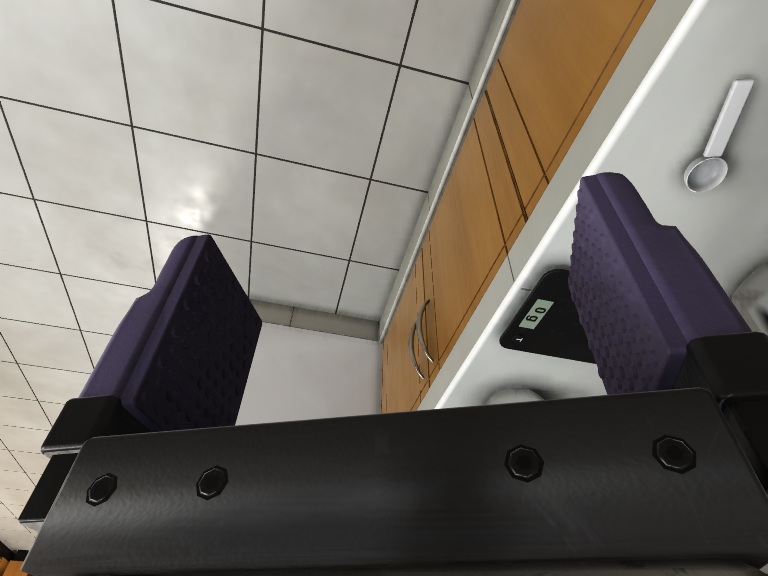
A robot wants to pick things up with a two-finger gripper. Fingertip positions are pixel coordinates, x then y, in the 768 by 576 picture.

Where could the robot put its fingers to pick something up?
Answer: [[696, 134], [736, 137]]

